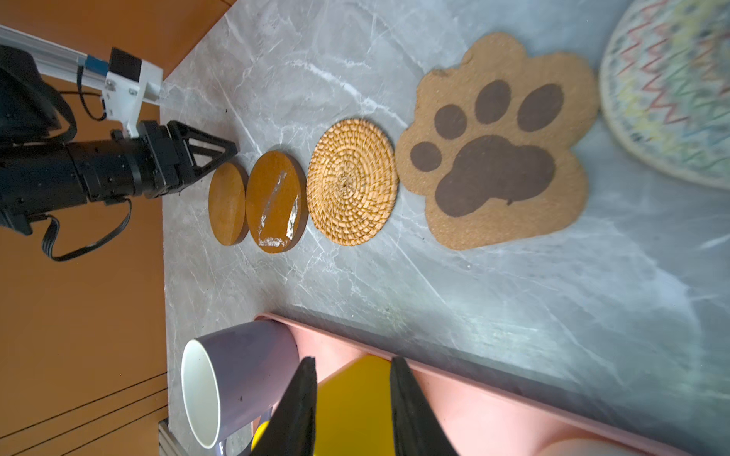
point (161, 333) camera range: 60.0 cm
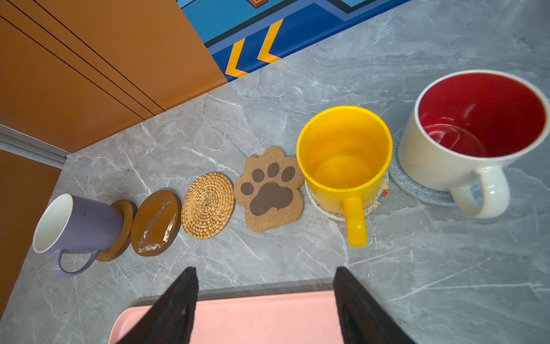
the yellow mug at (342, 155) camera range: 25.2 cm
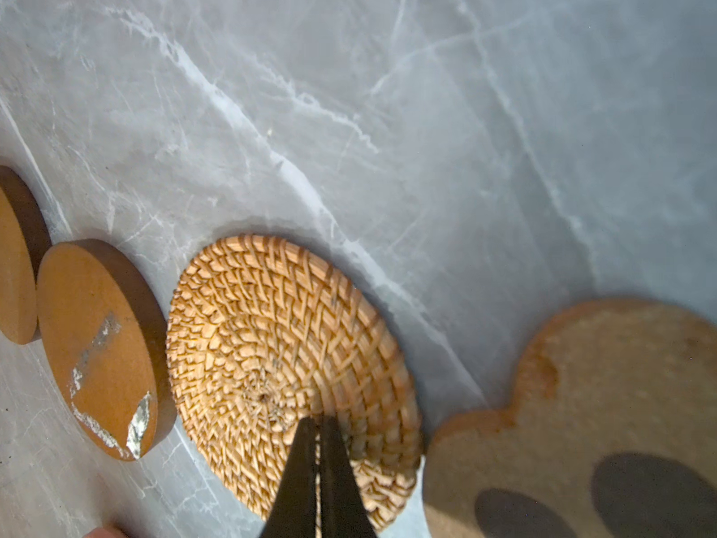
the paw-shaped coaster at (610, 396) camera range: 6.7 cm
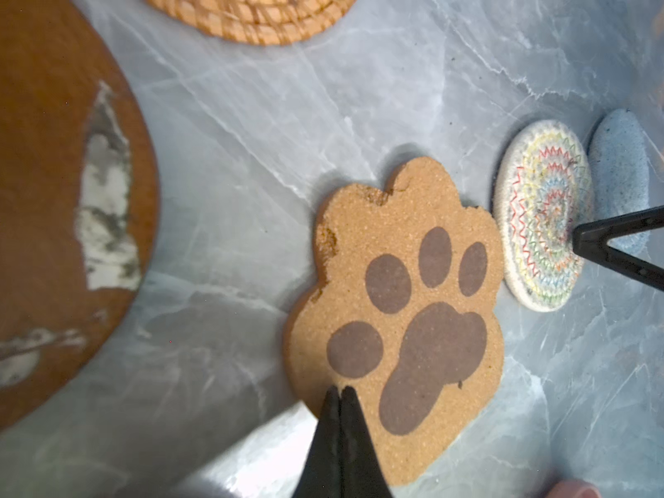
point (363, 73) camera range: 10.8 cm
